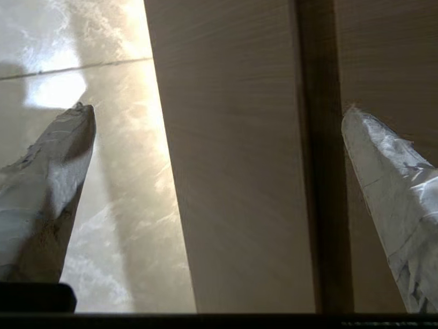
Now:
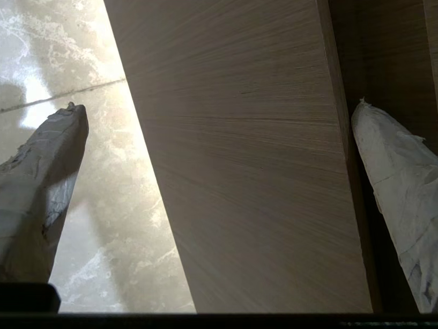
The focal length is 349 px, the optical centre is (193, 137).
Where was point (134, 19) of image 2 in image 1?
[170, 4]
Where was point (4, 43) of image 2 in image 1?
[48, 15]
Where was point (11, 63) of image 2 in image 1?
[52, 32]
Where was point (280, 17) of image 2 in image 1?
[272, 8]
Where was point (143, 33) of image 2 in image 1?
[176, 15]
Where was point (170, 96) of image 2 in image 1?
[191, 64]
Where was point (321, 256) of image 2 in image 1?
[283, 169]
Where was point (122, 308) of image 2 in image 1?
[121, 259]
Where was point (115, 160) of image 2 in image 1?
[130, 128]
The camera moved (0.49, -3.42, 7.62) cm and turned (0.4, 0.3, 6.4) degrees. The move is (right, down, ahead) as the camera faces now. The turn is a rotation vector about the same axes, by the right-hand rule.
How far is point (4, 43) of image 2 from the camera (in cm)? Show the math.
In image 1: (48, 15)
Lens distortion: small
Without the rotation = (48, 15) rotated by (-0.4, -0.3, -6.4) degrees = (34, 34)
Disparity in x = 34 − 4 = 30 px
Pixels from centre = 34 − 193 = -159 px
Depth = (focal length × move right − pixels from centre × move ahead) ÷ disparity = (349 × 0.49 − (-159) × 7.62) ÷ 30 = (171.01 − (-1211.58)) ÷ 30 = 1382.59 ÷ 30 = 46.1 cm
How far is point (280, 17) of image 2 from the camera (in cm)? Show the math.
In image 1: (272, 8)
Lens distortion: small
Without the rotation = (272, 8) rotated by (-0.4, -0.3, -6.4) degrees = (255, 3)
Disparity in x = 255 − 280 = -25 px
Pixels from centre = 255 − 193 = 62 px
Depth = (focal length × move right − pixels from centre × move ahead) ÷ disparity = (349 × 0.49 − 62 × 7.62) ÷ (-25) = (171.01 − 472.44) ÷ (-25) = -301.43 ÷ (-25) = 12.1 cm
